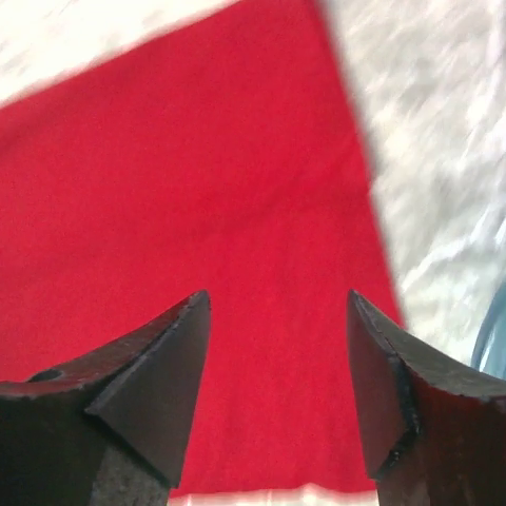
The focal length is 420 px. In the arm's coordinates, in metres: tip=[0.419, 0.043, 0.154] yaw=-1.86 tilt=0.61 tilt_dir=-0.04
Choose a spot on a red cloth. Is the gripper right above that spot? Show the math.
Red cloth: at (194, 163)
Spot straight below the gripper: (321, 220)
Error right in the image: about -0.086 m
Error up in the image: about 0.038 m
Image right, in the arm's axes = (cos(yaw), sin(yaw)) = (cos(-1.86), sin(-1.86)) = (-0.285, -0.958)
Image up, in the arm's axes = (-sin(yaw), cos(yaw)) = (0.958, -0.285)
Move = error right * image right + error up * image up = -0.086 * (-0.285, -0.958) + 0.038 * (0.958, -0.285) = (0.061, 0.072) m
Target = tip + move = (0.419, 0.043) + (0.061, 0.072) = (0.480, 0.115) m
Length of the move = sqrt(0.061^2 + 0.072^2) = 0.094 m
Lined up (within 0.02 m)? 0.094 >= 0.02, so no
